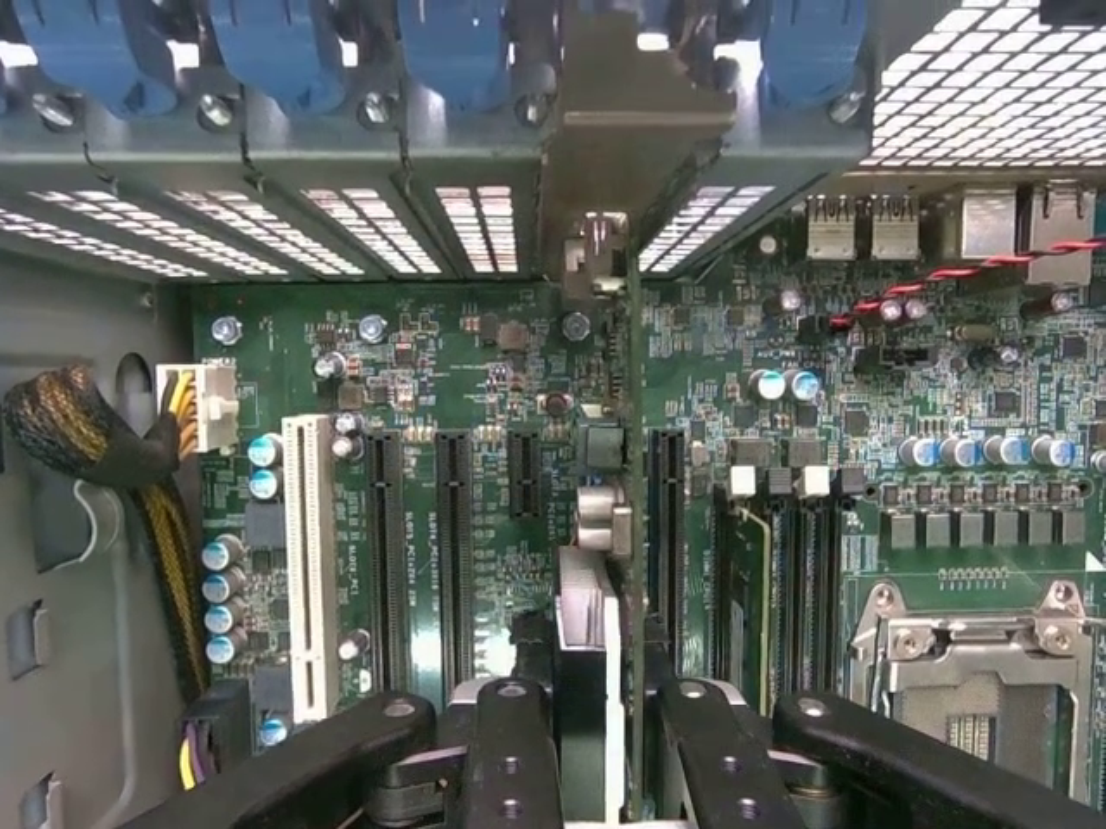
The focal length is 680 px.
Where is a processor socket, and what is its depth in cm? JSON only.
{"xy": [996, 686], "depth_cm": 20.7}
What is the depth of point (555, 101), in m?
0.09
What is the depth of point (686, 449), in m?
0.20
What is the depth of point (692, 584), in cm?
20.4
